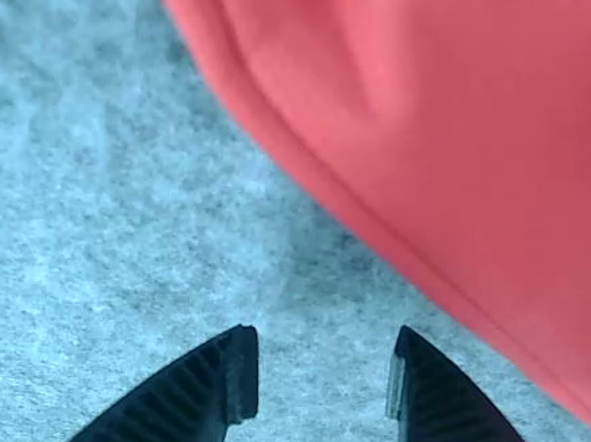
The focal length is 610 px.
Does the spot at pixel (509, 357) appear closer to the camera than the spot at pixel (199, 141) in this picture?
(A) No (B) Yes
A
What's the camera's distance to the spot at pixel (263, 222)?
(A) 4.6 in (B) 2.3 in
A
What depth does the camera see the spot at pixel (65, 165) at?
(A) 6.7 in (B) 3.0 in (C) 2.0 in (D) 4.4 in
D
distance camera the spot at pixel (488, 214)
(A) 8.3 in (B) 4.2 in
B
